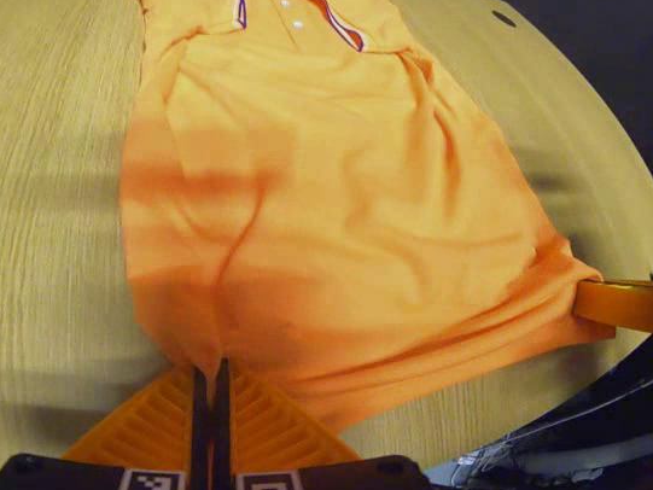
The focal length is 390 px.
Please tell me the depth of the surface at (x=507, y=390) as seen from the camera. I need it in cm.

21.7 cm or so.

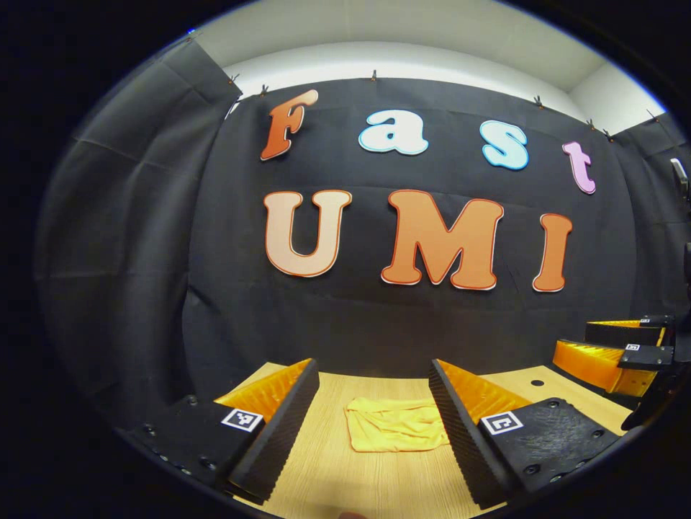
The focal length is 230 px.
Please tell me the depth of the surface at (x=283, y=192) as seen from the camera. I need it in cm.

74.8 cm or so.

